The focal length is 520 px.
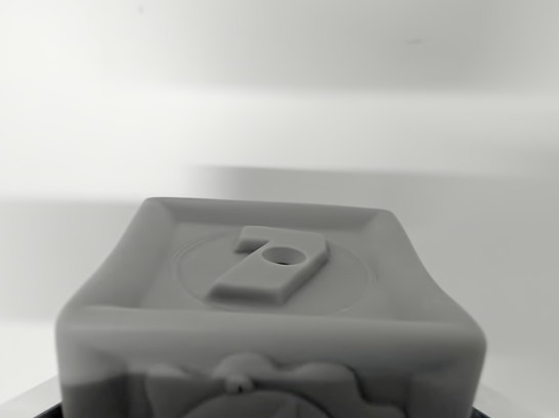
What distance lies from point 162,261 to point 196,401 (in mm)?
26

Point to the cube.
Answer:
(270, 309)

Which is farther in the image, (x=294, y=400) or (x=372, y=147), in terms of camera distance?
(x=372, y=147)

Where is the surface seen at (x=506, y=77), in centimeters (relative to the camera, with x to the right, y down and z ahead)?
(5.9, -3.5, 13.7)

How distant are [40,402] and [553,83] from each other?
13.8cm

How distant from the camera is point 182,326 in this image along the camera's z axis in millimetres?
68

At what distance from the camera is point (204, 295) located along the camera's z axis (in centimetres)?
7.9

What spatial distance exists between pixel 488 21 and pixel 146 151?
0.095 metres

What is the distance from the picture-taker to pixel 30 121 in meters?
0.140

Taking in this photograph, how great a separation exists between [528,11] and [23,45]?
129mm

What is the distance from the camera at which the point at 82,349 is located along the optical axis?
0.226 ft

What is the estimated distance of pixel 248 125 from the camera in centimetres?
14.0

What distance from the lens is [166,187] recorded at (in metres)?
0.145

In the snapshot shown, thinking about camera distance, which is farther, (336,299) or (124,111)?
(124,111)

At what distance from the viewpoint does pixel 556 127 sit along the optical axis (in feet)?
0.461

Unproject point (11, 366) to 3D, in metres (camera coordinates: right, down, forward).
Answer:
(-0.083, 0.049, 0.161)

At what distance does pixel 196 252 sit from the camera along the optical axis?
92mm

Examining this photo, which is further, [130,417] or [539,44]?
[539,44]
